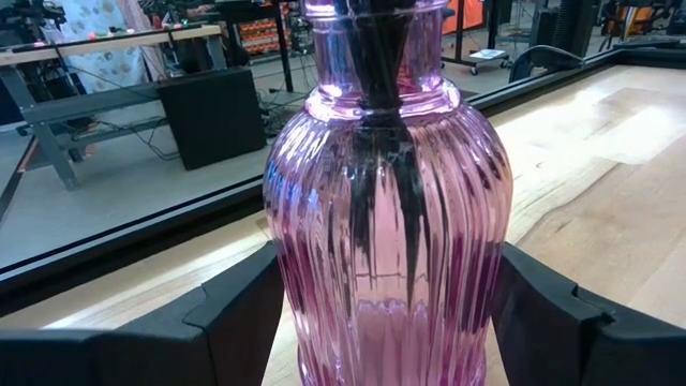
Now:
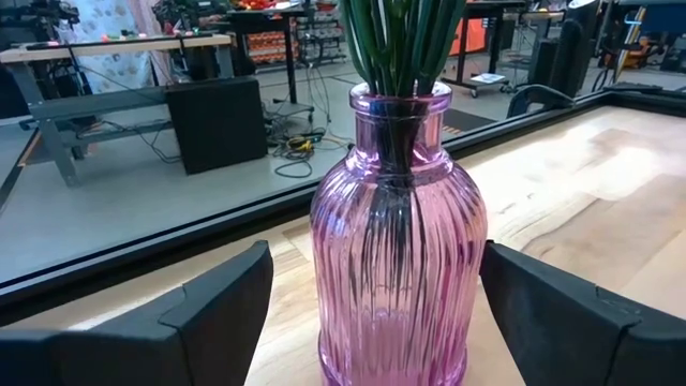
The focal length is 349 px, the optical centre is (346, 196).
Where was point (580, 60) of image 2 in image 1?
[583, 25]
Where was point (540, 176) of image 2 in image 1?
[549, 143]
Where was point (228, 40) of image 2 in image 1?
[218, 30]
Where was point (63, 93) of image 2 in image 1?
[56, 96]
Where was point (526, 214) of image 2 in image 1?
[536, 186]
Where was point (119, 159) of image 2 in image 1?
[117, 159]
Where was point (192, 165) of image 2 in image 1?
[190, 160]
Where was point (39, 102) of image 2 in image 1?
[30, 105]
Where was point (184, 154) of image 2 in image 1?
[182, 150]
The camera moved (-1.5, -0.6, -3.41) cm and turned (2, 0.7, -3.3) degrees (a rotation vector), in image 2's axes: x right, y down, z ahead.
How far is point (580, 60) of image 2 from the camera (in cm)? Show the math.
Same point in image 1: (583, 25)
Lens distortion: small
With the camera's turn undone = (583, 25) rotated by (-2, -0.7, 3.3) degrees = (582, 55)
Disparity in y = 55 - 60 = -5 px, too small to triangulate
Depth by eye ≈ 167.8 cm
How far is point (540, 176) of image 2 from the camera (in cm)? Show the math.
Same point in image 1: (549, 143)
Lens distortion: small
With the camera's turn undone = (549, 143) rotated by (-2, -0.7, 3.3) degrees = (545, 167)
Disparity in y = 167 - 176 = -9 px, too small to triangulate
Depth by eye ≈ 33.3 cm
